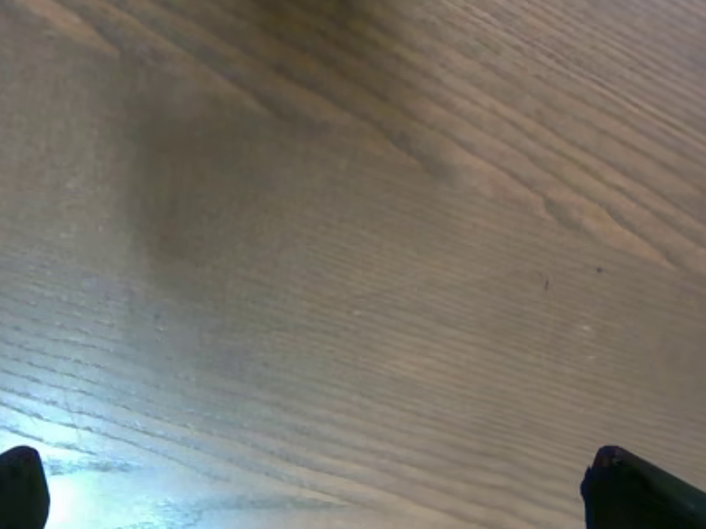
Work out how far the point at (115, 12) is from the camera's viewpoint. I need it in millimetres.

251

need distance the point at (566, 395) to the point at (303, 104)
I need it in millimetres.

225

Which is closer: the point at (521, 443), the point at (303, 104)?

point at (303, 104)

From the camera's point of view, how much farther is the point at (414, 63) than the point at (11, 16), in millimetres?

69

